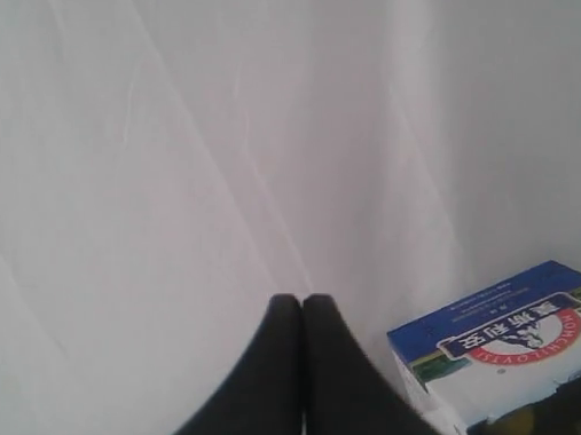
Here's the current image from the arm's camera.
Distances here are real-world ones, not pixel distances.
Checking: how far is point 370,203 from point 375,102? Approx. 8.9 cm
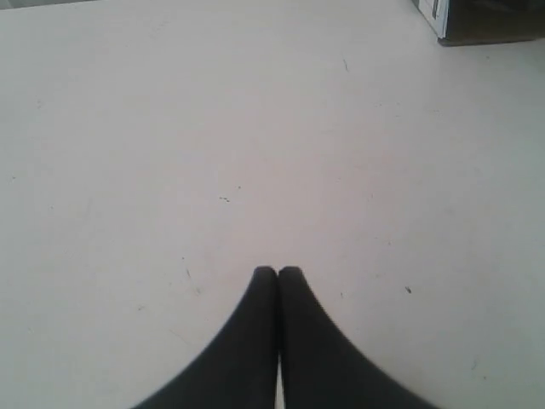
Checking: how far is point 202,388 from point 176,130? Approx. 34.4 cm
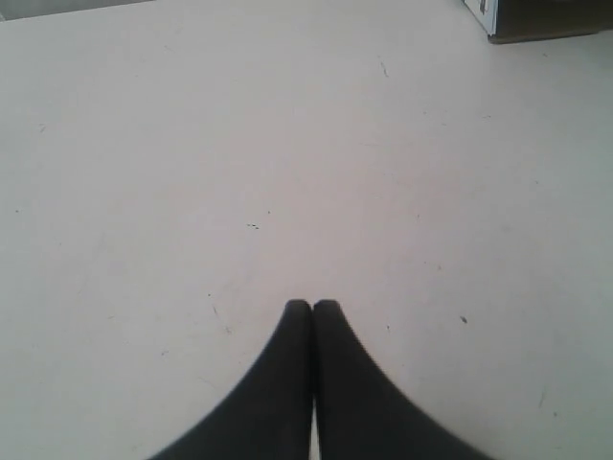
Checking: how far is point 512,381 from point 517,447? Approx. 3.0 cm
